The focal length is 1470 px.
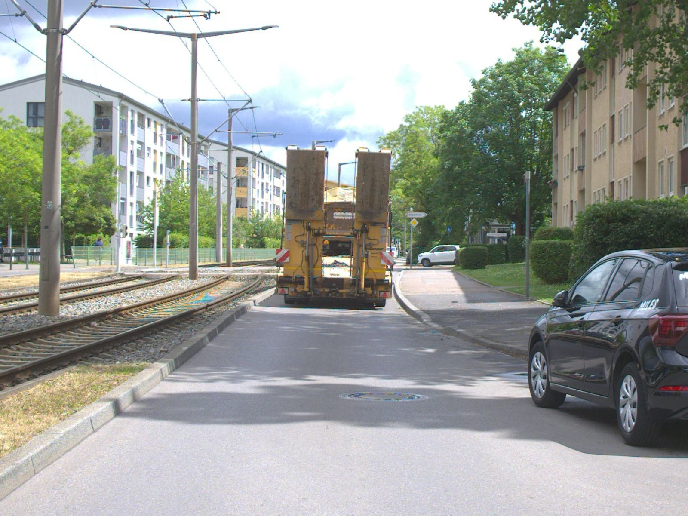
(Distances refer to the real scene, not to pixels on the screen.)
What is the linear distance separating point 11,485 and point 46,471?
0.82 m

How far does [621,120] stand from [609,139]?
19.0 feet

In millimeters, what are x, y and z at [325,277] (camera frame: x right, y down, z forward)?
(-402, 431, 31812)

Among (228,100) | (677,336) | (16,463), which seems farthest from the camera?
(228,100)

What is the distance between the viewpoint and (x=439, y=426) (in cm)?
1206

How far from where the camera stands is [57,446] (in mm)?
9816

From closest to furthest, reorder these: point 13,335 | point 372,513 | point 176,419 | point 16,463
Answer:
point 372,513 < point 16,463 < point 176,419 < point 13,335

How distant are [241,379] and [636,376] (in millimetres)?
5981

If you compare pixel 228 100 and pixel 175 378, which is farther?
pixel 228 100

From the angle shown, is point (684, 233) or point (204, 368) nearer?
point (204, 368)

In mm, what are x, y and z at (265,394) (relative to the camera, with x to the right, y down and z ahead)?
(-776, 1332, 14521)

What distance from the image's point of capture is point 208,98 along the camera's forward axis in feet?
192

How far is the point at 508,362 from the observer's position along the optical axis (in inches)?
746

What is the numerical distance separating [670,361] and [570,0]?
1289 cm

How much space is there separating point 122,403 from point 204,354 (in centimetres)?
598

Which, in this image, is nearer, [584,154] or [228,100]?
[228,100]

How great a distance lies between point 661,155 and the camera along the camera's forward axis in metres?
48.8

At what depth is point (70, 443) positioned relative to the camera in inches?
395

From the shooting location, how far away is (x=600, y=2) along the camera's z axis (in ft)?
68.5

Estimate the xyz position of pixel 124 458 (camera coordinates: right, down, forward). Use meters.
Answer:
(-1.51, 1.37, 10.16)

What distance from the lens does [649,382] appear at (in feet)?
34.2

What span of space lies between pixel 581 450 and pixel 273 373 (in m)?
6.45

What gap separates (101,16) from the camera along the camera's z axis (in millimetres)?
28260
